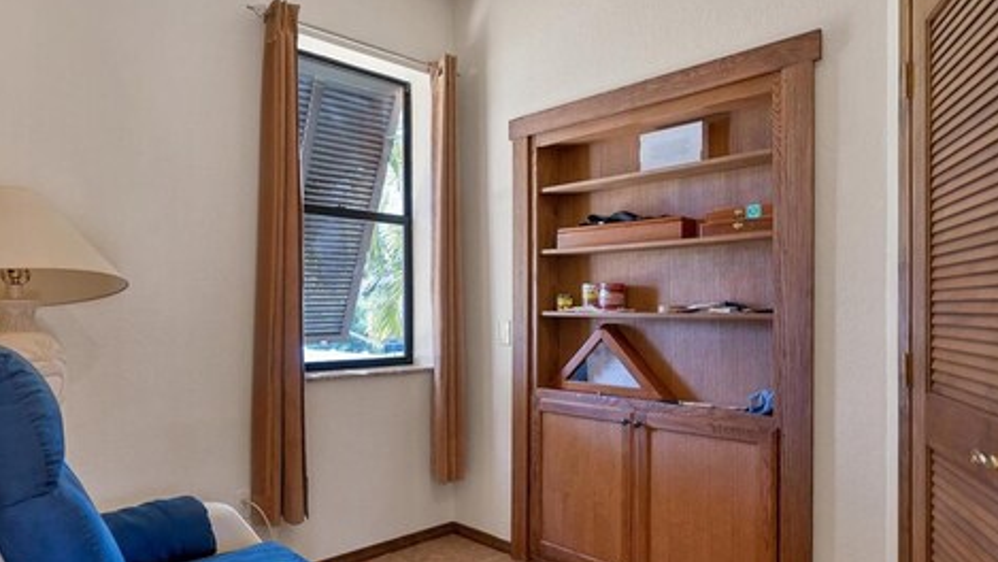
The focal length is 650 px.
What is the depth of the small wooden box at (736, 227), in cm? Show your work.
Edge pixels: (699, 228), (772, 224)
True size ≈ 27.9 cm
Size in pixels = sqrt((772 - 699)^2 + (228 - 224)^2) = 73 px
Distance from the camera = focal length * true size / size in pixels = 650 * 27.9 / 73 = 248.4 cm
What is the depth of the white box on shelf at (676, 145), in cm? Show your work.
Edge pixels: (637, 154), (706, 140)
True size ≈ 29.0 cm
Size in pixels = sqrt((706 - 637)^2 + (154 - 140)^2) = 70 px
Distance from the camera = focal length * true size / size in pixels = 650 * 29.0 / 70 = 269.3 cm
